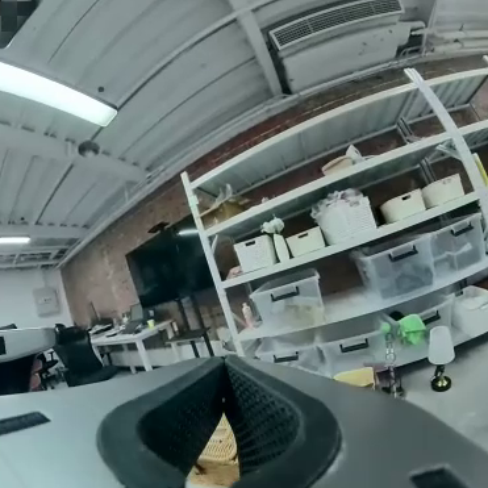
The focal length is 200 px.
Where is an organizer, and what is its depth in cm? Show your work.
Position in the image: (288, 301)
Edge pixels: (258, 313), (320, 294)
Span in pixels = √((320 - 258)² + (313 - 294)²) = 65 px
Actual span ≈ 38.3 cm
Depth = focal length × actual span / span in pixels = 200 × 38.3 / 65 = 117.8 cm
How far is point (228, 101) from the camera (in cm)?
191.8
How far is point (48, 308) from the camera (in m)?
3.709
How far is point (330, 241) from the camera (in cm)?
128.7
